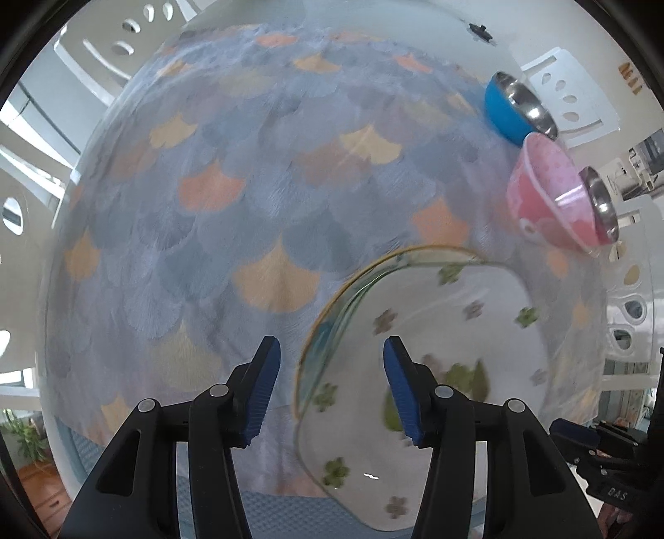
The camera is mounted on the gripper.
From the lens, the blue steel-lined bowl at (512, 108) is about 191 millimeters away.
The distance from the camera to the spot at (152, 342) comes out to 151 millimeters.
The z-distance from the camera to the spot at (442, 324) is 155 millimeters.
